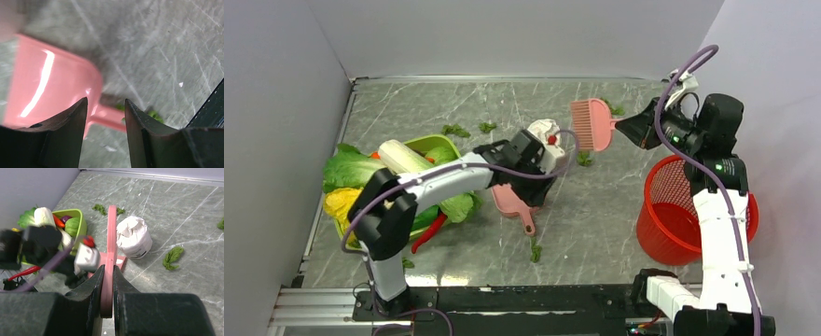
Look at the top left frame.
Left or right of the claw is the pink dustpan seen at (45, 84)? Left, judging by the image.
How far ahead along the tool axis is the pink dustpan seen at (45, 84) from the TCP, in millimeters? 48 mm more.
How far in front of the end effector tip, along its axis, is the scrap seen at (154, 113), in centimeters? It's 3.6 cm.
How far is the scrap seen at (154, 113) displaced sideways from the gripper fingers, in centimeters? 8.2 cm to the right, more or less.
